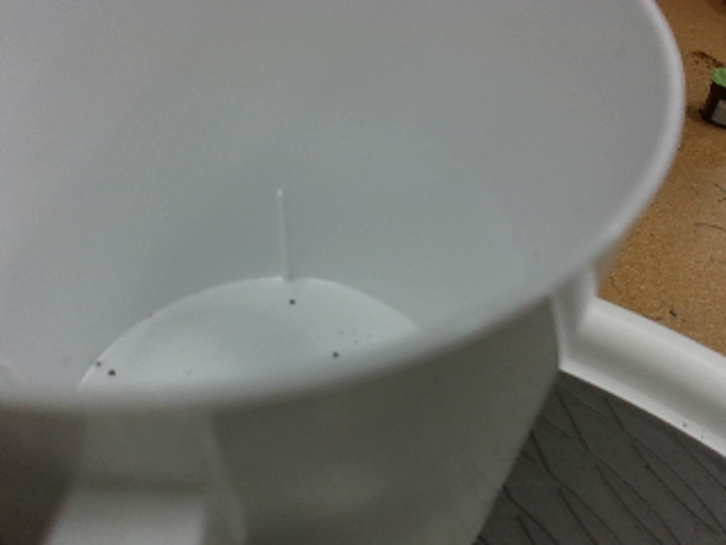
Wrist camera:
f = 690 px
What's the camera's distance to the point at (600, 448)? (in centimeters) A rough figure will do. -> 14 cm
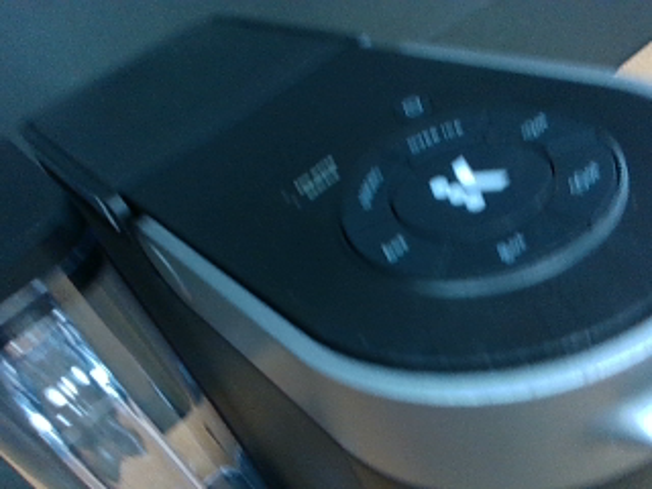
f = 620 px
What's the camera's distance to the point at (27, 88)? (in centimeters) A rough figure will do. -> 39 cm
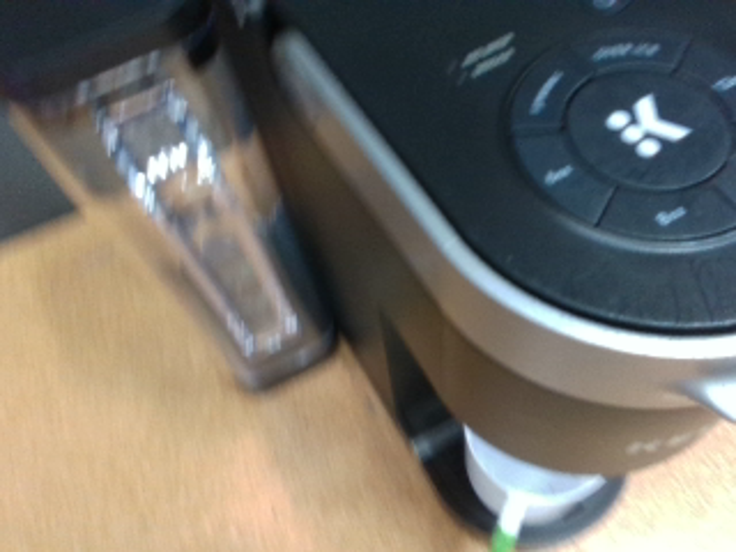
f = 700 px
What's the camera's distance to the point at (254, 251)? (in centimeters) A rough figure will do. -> 26 cm
